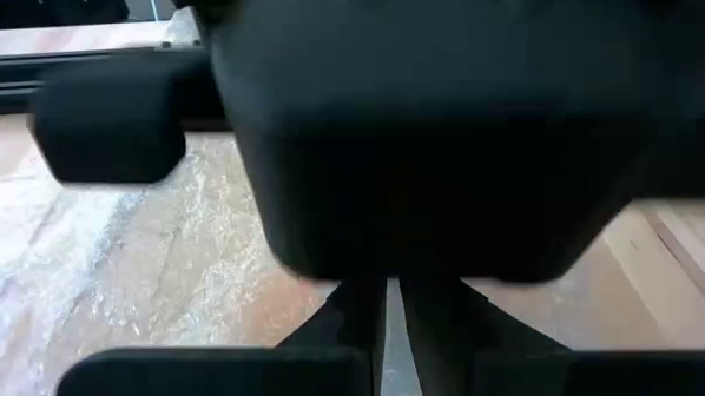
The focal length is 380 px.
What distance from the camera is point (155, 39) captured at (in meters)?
0.450

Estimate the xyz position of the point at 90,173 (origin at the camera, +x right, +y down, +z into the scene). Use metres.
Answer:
(-0.068, -0.006, 0.100)

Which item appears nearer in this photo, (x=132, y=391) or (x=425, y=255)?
(x=132, y=391)

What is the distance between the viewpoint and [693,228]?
0.822ft

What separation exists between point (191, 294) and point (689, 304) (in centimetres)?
29.5

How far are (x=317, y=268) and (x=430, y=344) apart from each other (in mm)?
33

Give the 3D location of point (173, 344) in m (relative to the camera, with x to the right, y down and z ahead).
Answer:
(-0.100, 0.082, 0.212)

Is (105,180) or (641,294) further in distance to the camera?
(641,294)

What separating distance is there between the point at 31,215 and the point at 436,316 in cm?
33.3

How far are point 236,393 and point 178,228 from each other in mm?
260

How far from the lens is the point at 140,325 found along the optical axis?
0.727 feet

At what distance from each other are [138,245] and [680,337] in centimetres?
33.4

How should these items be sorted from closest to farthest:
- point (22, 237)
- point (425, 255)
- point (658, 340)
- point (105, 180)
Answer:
point (425, 255) < point (105, 180) < point (658, 340) < point (22, 237)

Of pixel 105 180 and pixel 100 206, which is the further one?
pixel 100 206

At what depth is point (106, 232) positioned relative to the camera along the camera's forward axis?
10.67 inches

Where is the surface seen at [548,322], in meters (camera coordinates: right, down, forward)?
(0.111, 0.071, 0.212)

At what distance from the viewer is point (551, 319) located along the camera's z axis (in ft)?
0.699

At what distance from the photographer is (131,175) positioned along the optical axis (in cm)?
10.3

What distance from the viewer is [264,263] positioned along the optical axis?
0.248 meters

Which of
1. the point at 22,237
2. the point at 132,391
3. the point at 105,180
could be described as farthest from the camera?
the point at 22,237

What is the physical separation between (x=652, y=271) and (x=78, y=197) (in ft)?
1.335

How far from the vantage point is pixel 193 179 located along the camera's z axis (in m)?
0.304

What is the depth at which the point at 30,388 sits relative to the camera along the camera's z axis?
0.660ft
